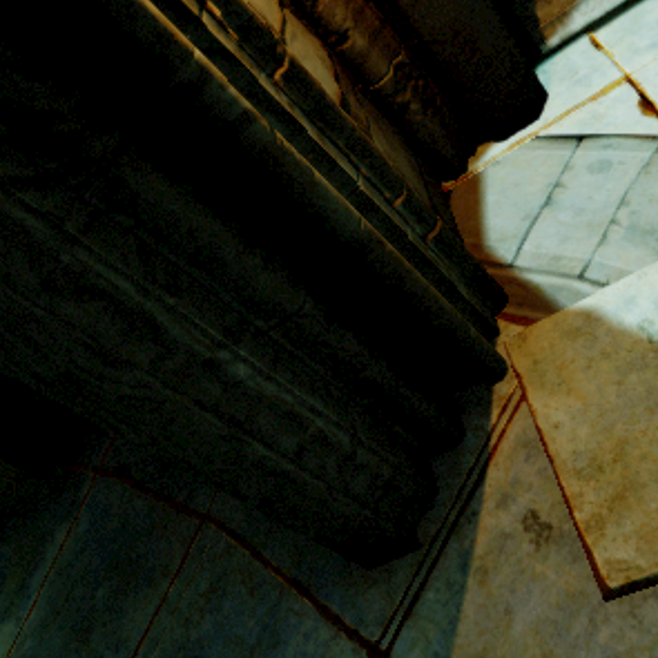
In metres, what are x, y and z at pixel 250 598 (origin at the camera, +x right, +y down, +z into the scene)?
(-0.26, 0.86, 2.51)

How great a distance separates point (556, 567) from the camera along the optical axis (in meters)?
1.97

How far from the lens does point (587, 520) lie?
1.94m

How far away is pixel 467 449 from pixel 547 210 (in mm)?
888

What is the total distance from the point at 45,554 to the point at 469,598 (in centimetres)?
209

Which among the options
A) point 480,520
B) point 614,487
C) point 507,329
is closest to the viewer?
point 614,487

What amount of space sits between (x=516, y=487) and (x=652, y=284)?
0.70 m

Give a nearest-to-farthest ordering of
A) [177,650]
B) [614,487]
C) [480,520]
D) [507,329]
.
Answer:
[614,487]
[480,520]
[507,329]
[177,650]

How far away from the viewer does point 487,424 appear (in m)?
2.28

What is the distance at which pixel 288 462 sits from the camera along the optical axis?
1809 mm

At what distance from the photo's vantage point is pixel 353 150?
1.87 metres

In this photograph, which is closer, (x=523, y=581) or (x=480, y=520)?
(x=523, y=581)

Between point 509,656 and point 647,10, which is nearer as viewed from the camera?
point 509,656

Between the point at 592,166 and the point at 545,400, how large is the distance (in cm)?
90

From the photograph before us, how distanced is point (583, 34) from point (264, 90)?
182 centimetres

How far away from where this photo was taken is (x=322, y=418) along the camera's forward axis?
190cm

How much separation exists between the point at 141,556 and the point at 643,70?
8.69 feet

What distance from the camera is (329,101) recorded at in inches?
70.0

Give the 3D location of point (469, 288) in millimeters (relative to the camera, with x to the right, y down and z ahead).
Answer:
(448, -146, 2331)

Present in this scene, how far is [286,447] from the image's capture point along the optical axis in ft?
6.06

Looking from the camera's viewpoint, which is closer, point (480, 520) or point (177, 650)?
point (480, 520)

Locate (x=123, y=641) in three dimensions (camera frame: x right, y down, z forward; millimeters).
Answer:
(-754, 1104, 2775)

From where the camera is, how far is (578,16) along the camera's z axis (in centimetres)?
278
